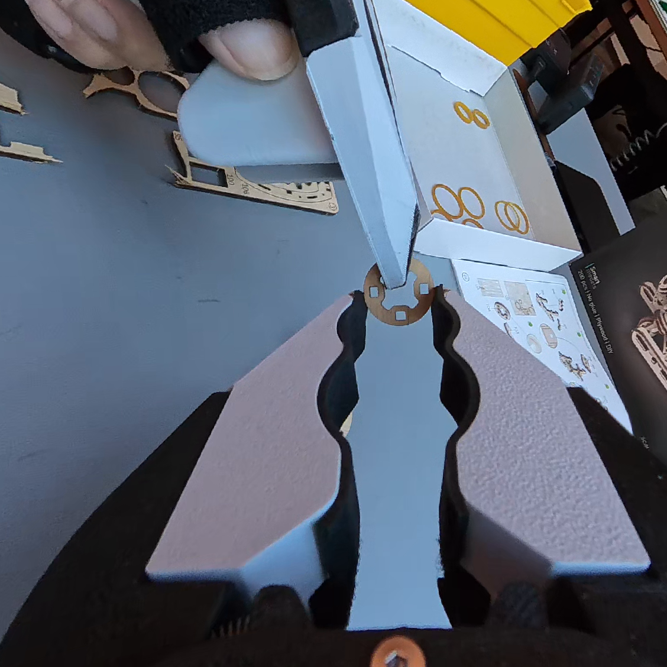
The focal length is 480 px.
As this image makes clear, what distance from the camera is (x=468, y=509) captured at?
0.225ft

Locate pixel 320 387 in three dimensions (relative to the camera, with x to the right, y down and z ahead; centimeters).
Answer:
(-0.1, 1.1, 9.7)

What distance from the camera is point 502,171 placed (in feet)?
1.278

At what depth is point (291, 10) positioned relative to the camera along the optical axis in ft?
0.372

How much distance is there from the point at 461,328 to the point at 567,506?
51 millimetres

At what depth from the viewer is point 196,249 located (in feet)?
0.686

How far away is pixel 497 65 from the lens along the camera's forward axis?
392mm

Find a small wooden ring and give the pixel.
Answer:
(398, 297)

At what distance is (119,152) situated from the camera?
208mm

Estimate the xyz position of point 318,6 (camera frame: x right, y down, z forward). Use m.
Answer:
(-0.002, -0.075, 0.111)

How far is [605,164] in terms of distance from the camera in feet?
1.860

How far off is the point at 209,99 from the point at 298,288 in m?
0.102

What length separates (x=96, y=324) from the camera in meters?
0.178
